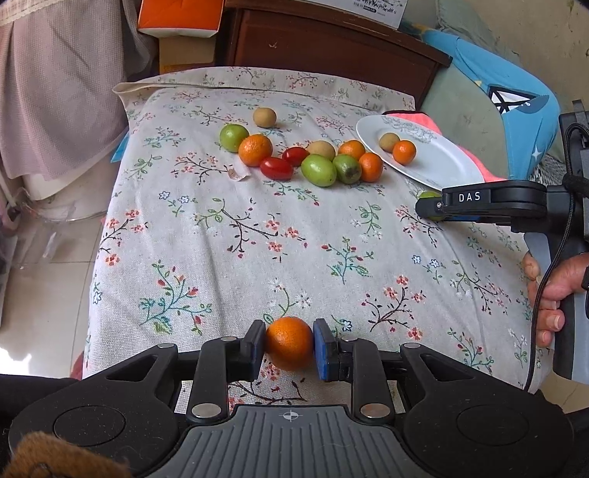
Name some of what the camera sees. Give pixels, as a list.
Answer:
- floor (40, 268)

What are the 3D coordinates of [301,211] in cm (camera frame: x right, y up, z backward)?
(0.6, 2.3, -24.0)

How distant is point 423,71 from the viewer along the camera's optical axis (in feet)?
1.746

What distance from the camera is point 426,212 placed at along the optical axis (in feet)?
0.835

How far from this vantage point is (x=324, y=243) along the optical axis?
22.2 centimetres

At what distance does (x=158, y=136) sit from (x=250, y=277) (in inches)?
8.23

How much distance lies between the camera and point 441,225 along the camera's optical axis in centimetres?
27.9

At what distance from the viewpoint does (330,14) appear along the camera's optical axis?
15.64 inches

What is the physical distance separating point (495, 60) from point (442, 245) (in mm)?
478

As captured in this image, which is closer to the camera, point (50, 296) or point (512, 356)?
point (512, 356)

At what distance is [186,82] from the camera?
0.403 meters

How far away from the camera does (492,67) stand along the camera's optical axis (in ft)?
1.310

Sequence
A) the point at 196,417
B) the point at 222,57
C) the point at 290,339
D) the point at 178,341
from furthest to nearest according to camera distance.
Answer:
1. the point at 222,57
2. the point at 178,341
3. the point at 290,339
4. the point at 196,417

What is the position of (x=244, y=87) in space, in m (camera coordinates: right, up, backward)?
(-0.085, 0.260, -0.438)

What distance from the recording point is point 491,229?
1.023 ft

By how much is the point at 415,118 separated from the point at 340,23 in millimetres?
224

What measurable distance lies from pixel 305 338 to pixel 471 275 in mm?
196

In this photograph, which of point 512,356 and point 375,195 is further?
point 375,195
